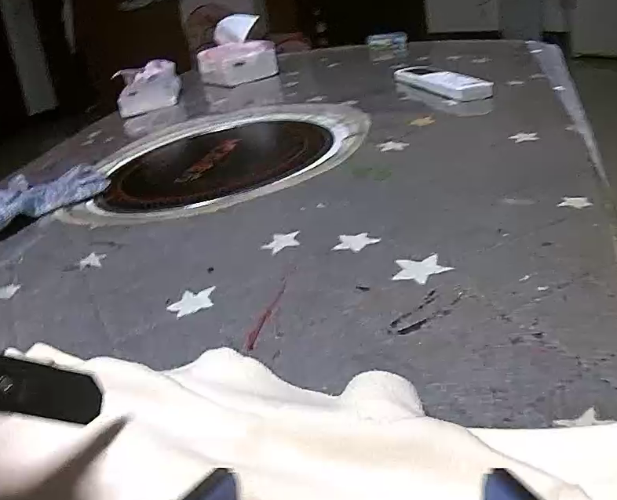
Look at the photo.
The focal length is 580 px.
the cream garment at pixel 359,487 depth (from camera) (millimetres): 162
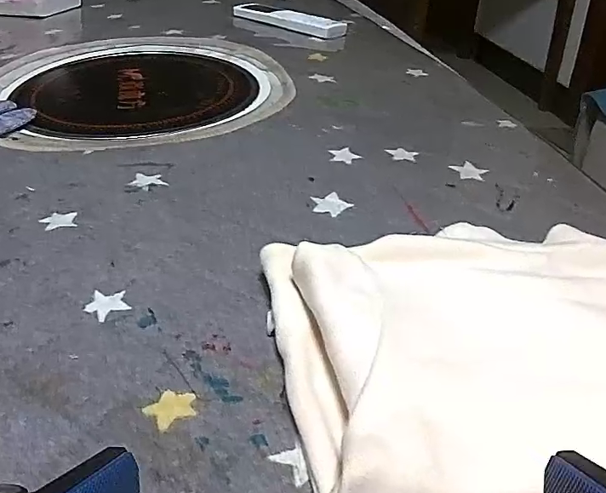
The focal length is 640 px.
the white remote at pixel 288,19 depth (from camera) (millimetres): 756
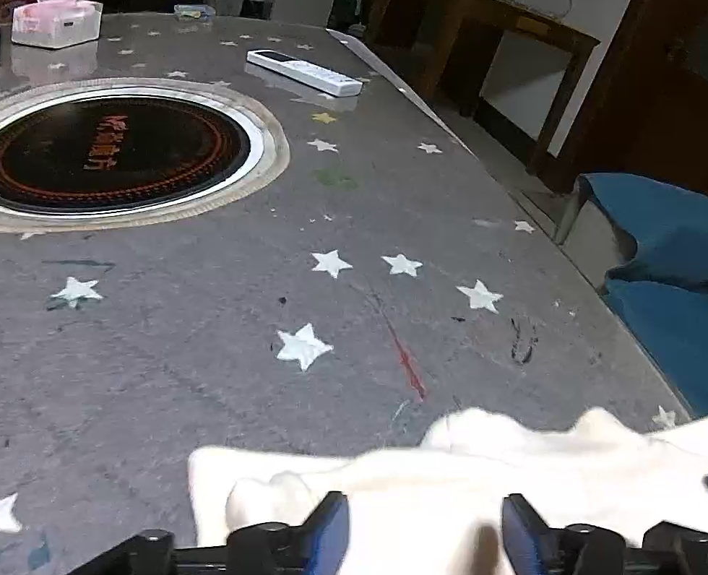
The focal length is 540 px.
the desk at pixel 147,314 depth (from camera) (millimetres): 249
